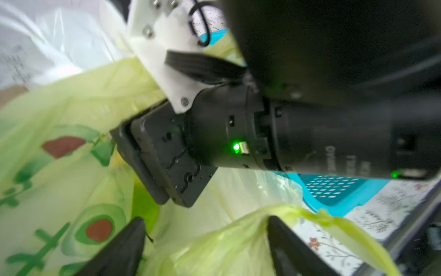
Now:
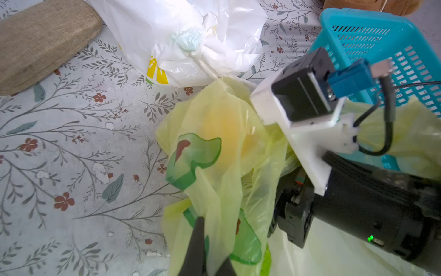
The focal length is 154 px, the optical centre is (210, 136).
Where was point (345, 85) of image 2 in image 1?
moved
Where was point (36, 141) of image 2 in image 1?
out of view
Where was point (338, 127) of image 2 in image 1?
moved
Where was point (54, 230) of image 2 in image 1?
out of view
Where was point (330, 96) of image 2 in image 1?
moved
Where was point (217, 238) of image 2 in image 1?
moved
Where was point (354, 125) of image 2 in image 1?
moved
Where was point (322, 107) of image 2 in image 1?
moved
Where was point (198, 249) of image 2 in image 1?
on the gripper
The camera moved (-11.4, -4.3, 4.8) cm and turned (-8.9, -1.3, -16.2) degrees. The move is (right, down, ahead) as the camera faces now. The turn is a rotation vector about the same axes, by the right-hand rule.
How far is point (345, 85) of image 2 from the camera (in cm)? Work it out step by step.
In image 1: it moved, so can't triangulate
Estimated depth ≈ 8.6 cm
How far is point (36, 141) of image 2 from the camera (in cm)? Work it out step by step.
In image 1: out of view, so can't triangulate
Estimated depth ≈ 18.0 cm
